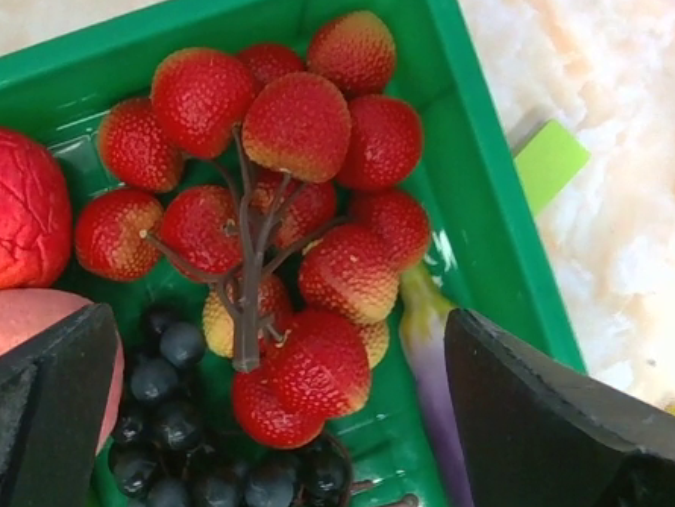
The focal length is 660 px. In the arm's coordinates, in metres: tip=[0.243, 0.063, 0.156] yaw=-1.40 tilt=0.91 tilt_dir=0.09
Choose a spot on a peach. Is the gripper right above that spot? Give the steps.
Peach: pixel (0, 331)
Spot straight below the gripper: (263, 315)
Gap right in the picture ≈ -0.085 m
Gap up in the picture ≈ -0.008 m
Picture right, in the arm's axes = (cos(yaw), sin(yaw)) = (cos(-1.40), sin(-1.40)) = (0.170, -0.985)
Picture up, in the arm's axes = (-sin(yaw), cos(yaw)) = (0.985, 0.170)
Move = gap right × picture right + gap up × picture up = -0.085 × (0.170, -0.985) + (-0.008) × (0.985, 0.170) = (-0.022, 0.082) m
Target = tip + move = (0.243, 0.063) + (-0.022, 0.082) = (0.221, 0.145) m
Length of the move = √((-0.022)² + 0.082²) = 0.085 m
Lined up (within 0.02 m)? 0.085 ≥ 0.02, so no
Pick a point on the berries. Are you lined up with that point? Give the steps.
Berries: pixel (228, 501)
Spot straight below the gripper: (263, 315)
Gap right in the picture ≈ -0.008 m
Gap up in the picture ≈ -0.071 m
Picture right, in the arm's axes = (cos(yaw), sin(yaw)) = (cos(-1.40), sin(-1.40)) = (0.170, -0.985)
Picture up, in the arm's axes = (-sin(yaw), cos(yaw)) = (0.985, 0.170)
Move = gap right × picture right + gap up × picture up = -0.008 × (0.170, -0.985) + (-0.071) × (0.985, 0.170) = (-0.071, -0.004) m
Target = tip + move = (0.243, 0.063) + (-0.071, -0.004) = (0.172, 0.059) m
Length of the move = √((-0.071)² + (-0.004)²) = 0.071 m
Lined up (within 0.02 m)? 0.071 ≥ 0.02, so no
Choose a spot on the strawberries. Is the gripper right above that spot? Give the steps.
Strawberries: pixel (288, 129)
Spot straight below the gripper: (263, 315)
Gap right in the picture ≈ 0.012 m
Gap up in the picture ≈ 0.060 m
Picture right, in the arm's axes = (cos(yaw), sin(yaw)) = (cos(-1.40), sin(-1.40)) = (0.170, -0.985)
Picture up, in the arm's axes = (-sin(yaw), cos(yaw)) = (0.985, 0.170)
Move = gap right × picture right + gap up × picture up = 0.012 × (0.170, -0.985) + 0.060 × (0.985, 0.170) = (0.061, -0.002) m
Target = tip + move = (0.243, 0.063) + (0.061, -0.002) = (0.304, 0.061) m
Length of the move = √(0.061² + (-0.002)²) = 0.061 m
Lined up (within 0.02 m)? 0.061 ≥ 0.02, so no
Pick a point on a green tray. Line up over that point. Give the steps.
Green tray: pixel (472, 181)
Spot straight below the gripper: (263, 315)
Gap right in the picture ≈ 0.086 m
Gap up in the picture ≈ 0.046 m
Picture right, in the arm's axes = (cos(yaw), sin(yaw)) = (cos(-1.40), sin(-1.40)) = (0.170, -0.985)
Picture up, in the arm's axes = (-sin(yaw), cos(yaw)) = (0.985, 0.170)
Move = gap right × picture right + gap up × picture up = 0.086 × (0.170, -0.985) + 0.046 × (0.985, 0.170) = (0.060, -0.077) m
Target = tip + move = (0.243, 0.063) + (0.060, -0.077) = (0.303, -0.014) m
Length of the move = √(0.060² + (-0.077)²) = 0.098 m
Lined up to begin with (within 0.02 m)? 0.098 ≥ 0.02, so no
